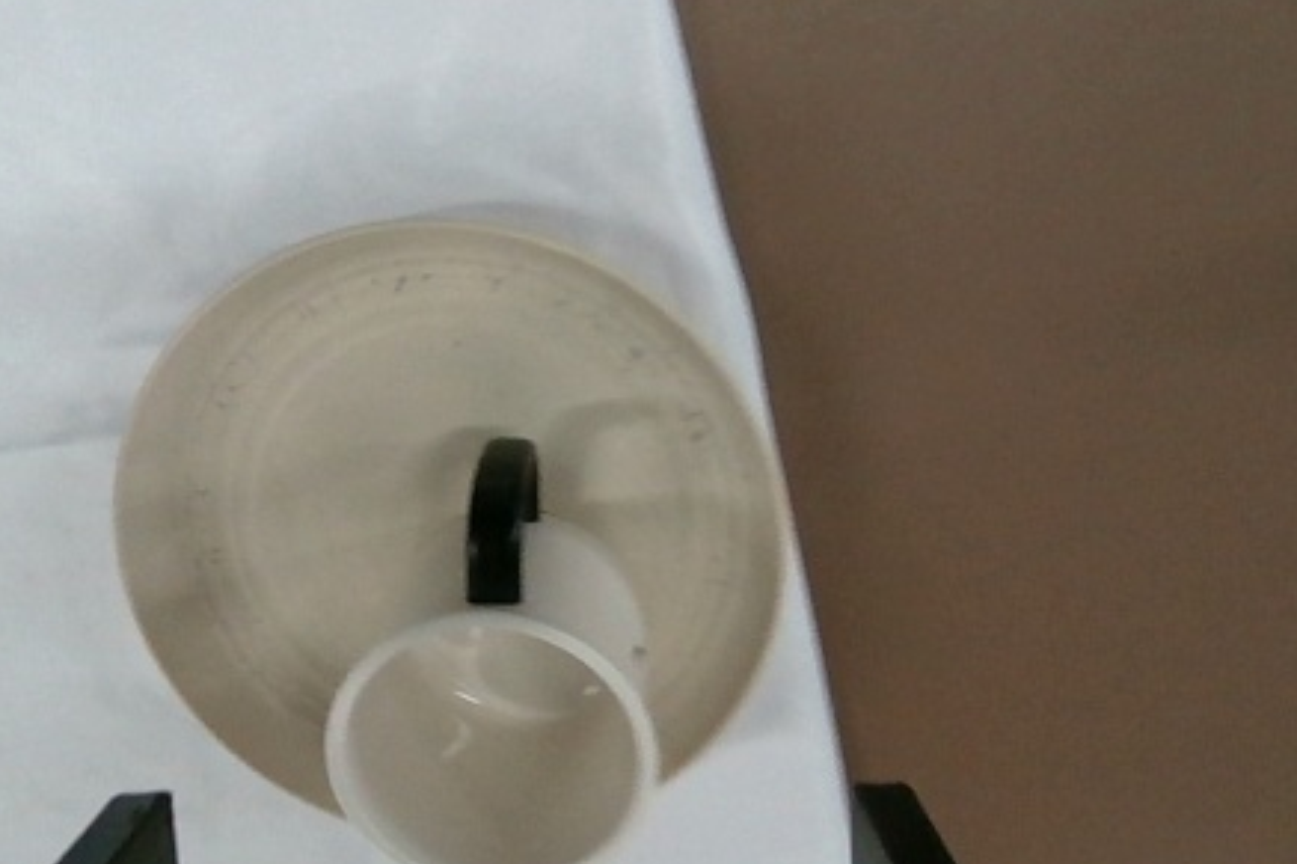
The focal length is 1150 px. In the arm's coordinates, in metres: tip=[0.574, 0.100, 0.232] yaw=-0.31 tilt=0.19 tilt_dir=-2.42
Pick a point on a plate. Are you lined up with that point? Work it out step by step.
Plate: pixel (277, 461)
Where the gripper would land: (617, 383)
Gap right in the picture ≈ -0.118 m
Gap up in the picture ≈ -0.029 m
Picture right, in the arm's axes = (cos(yaw), sin(yaw)) = (cos(-0.31), sin(-0.31)) = (0.952, -0.305)
Picture up, in the arm's axes = (-sin(yaw), cos(yaw)) = (0.305, 0.952)
Move = gap right × picture right + gap up × picture up = -0.118 × (0.952, -0.305) + (-0.029) × (0.305, 0.952) = (-0.121, 0.008) m
Goal = tip + move = (0.574, 0.100) + (-0.121, 0.008) = (0.453, 0.108) m
Length of the move = √((-0.121)² + 0.008²) = 0.121 m
Lined up (within 0.02 m)? 0.121 ≥ 0.02, so no
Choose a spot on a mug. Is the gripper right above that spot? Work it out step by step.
Mug: pixel (500, 746)
Where the gripper would land: (617, 383)
Gap right in the picture ≈ -0.042 m
Gap up in the picture ≈ -0.131 m
Picture right, in the arm's axes = (cos(yaw), sin(yaw)) = (cos(-0.31), sin(-0.31)) = (0.952, -0.305)
Picture up, in the arm's axes = (-sin(yaw), cos(yaw)) = (0.305, 0.952)
Move = gap right × picture right + gap up × picture up = -0.042 × (0.952, -0.305) + (-0.131) × (0.305, 0.952) = (-0.080, -0.112) m
Goal = tip + move = (0.574, 0.100) + (-0.080, -0.112) = (0.494, -0.012) m
Length of the move = √((-0.080)² + (-0.112)²) = 0.138 m
Lined up (within 0.02 m)? 0.138 ≥ 0.02, so no
